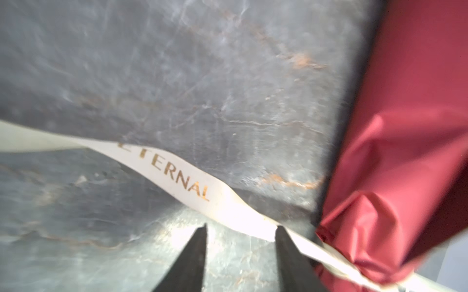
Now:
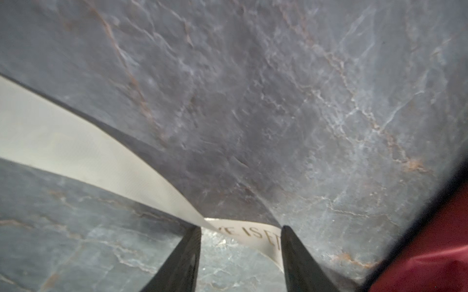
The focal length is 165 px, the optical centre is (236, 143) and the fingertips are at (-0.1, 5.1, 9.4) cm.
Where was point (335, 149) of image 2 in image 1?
[190, 45]
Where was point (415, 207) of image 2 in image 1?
[331, 110]
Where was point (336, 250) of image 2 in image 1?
[257, 171]
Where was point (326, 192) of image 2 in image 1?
[205, 98]
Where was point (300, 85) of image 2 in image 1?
out of view
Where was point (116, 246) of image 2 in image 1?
out of view
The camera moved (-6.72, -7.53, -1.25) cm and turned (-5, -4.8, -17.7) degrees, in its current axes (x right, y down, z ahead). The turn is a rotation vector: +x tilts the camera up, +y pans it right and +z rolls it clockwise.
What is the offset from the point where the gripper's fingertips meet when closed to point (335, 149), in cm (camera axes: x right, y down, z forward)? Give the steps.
In image 1: (190, 45)
Lens distortion: small
Corrected for the turn = (190, 45) rotated by (5, 4.8, 17.7) degrees = (238, 18)
Disparity in y = 18 − 149 = -131 px
Pixels from centre = 18 − 143 = -125 px
Depth = (focal length × move down − pixels from centre × move ahead) ÷ disparity = (165 × (-7.53) − (-125) × (-1.25)) ÷ (-131) = (-1242.45 − 156.25) ÷ (-131) = -1398.7 ÷ (-131) = 10.7 cm
Right of the camera = (x − centre x) × depth ÷ focal length = (335 − 236) × 10.7 ÷ 165 = 6.4 cm
Down from the camera = (y − centre y) × depth ÷ focal length = (149 − 143) × 10.7 ÷ 165 = 0.4 cm
From the fingertips = (right, down, depth) − fingertips = (6.4, 0.4, 10.7) − (-0.1, 5.1, 9.4) = (6.5, -4.7, 1.3) cm
Would the fingertips close on that exact spot? no
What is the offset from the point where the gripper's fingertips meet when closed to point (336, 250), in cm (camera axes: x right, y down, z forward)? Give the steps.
In image 1: (257, 171)
Lens distortion: small
Corrected for the turn = (257, 171) rotated by (5, 4.8, 17.7) degrees = (263, 164)
Disparity in y = 164 − 250 = -86 px
Pixels from centre = 164 − 143 = 21 px
Depth = (focal length × move down − pixels from centre × move ahead) ÷ disparity = (165 × (-7.53) − 21 × (-1.25)) ÷ (-86) = (-1242.45 − (-26.25)) ÷ (-86) = -1216.2 ÷ (-86) = 14.1 cm
Right of the camera ≈ 8.5 cm
Down from the camera ≈ 8.5 cm
From the fingertips = (right, down, depth) − fingertips = (8.5, 8.5, 14.1) − (-0.1, 5.1, 9.4) = (8.6, 3.4, 4.7) cm
Would the fingertips close on that exact spot? no
